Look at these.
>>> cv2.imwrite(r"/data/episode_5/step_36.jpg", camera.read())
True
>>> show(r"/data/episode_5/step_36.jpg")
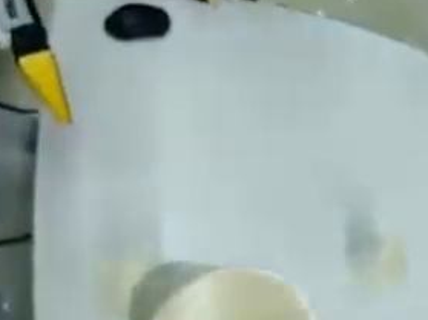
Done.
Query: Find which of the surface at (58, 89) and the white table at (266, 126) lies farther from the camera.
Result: the white table at (266, 126)
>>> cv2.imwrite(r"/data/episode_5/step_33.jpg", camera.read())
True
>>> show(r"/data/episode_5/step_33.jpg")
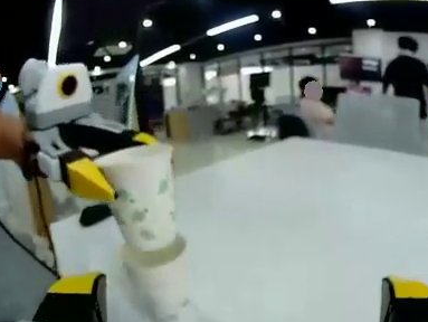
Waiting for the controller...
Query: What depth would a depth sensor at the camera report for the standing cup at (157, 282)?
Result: 20.2 centimetres
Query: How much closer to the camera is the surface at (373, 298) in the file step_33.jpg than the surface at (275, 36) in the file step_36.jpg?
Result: 32.5 centimetres
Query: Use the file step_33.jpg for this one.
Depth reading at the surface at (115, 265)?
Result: 35.9 centimetres
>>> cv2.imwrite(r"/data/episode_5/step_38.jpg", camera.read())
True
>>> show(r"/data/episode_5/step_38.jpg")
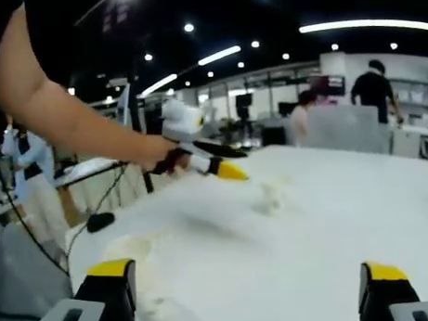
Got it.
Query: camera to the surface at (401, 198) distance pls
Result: 33.5 centimetres
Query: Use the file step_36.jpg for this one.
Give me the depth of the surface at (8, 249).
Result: 32.9 centimetres
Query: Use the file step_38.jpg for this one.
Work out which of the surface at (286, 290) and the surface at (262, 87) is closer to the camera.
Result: the surface at (286, 290)
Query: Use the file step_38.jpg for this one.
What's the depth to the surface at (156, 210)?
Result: 54.3 centimetres
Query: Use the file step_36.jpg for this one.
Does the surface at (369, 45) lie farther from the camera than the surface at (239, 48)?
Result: yes
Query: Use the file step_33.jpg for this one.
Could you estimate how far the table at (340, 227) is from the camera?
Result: 39.3 centimetres
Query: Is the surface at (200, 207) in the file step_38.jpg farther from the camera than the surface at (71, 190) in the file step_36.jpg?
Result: yes
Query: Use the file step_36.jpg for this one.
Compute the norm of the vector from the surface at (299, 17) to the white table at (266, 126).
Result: 27.0 centimetres
